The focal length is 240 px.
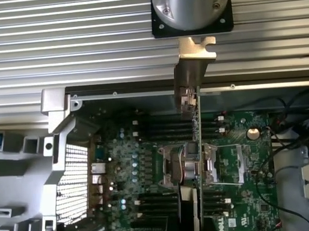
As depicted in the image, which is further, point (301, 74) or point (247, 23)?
point (247, 23)

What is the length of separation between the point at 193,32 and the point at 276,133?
0.246 metres

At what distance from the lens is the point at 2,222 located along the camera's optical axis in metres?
0.436

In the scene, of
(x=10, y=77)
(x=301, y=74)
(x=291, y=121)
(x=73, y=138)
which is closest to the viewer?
(x=301, y=74)

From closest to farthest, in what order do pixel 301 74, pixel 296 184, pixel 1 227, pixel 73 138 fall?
pixel 301 74
pixel 73 138
pixel 296 184
pixel 1 227

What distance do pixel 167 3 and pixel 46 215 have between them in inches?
15.38

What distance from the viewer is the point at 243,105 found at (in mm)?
367

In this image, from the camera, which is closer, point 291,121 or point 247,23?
point 291,121

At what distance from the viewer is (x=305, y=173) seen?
0.969ft

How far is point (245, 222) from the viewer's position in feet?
1.202

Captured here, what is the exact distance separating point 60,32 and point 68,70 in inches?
3.59

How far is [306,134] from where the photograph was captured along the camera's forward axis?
367 mm

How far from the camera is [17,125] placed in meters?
0.491

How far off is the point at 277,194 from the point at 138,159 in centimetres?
24.1

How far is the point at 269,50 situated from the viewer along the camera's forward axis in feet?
1.443

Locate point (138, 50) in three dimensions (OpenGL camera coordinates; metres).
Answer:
(-0.030, 0.129, -0.482)

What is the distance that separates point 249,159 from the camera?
387 millimetres

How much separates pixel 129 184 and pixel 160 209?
69 millimetres

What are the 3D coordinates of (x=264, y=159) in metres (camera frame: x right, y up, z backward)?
(0.184, -0.074, -0.383)

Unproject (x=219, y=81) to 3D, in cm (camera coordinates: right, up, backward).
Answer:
(7.4, 3.9, -27.0)

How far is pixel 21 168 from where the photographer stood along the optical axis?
1.492 feet

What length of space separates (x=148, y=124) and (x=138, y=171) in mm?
85

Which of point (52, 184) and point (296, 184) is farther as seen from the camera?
point (296, 184)
